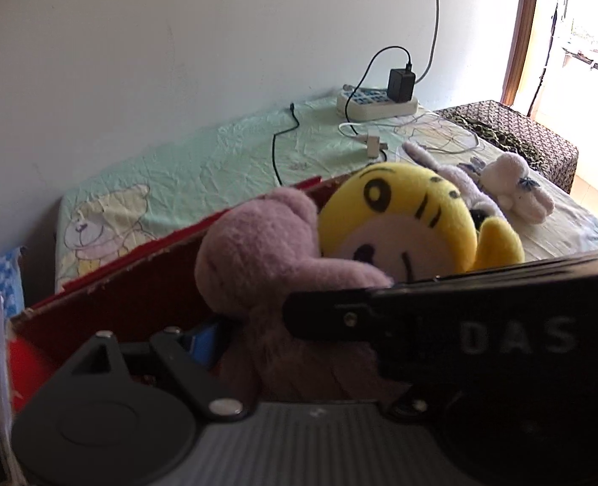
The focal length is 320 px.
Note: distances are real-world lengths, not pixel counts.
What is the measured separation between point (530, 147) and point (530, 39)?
682 mm

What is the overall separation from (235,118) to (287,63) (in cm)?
15.3

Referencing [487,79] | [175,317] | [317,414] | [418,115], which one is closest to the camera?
[317,414]

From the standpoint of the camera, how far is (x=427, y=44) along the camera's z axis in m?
0.72

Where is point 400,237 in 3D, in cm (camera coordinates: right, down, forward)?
(5.0, -0.3, 15.1)

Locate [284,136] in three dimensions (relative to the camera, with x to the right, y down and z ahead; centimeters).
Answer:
(-2.7, -18.3, 52.6)

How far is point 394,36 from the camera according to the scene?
0.65 m

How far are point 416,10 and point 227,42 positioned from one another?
0.52 m

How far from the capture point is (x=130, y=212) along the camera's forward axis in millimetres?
390

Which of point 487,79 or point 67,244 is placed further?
point 487,79

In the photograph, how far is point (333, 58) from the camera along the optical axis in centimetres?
60.8

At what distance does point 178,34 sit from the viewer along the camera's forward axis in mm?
414

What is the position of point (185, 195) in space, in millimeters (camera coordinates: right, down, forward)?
(-156, -65, 414)

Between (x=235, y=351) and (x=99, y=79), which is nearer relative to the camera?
(x=235, y=351)

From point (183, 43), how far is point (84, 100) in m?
0.19

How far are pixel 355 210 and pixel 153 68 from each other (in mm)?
467

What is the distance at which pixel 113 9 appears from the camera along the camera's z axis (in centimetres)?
32.2

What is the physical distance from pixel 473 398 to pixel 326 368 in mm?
59

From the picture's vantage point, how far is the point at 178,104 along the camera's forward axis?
49.5 centimetres

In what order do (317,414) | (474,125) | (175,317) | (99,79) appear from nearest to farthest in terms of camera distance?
(317,414), (175,317), (99,79), (474,125)

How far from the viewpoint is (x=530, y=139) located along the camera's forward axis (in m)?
0.82

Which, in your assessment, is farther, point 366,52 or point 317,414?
point 366,52

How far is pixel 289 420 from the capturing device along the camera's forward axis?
2.32 inches
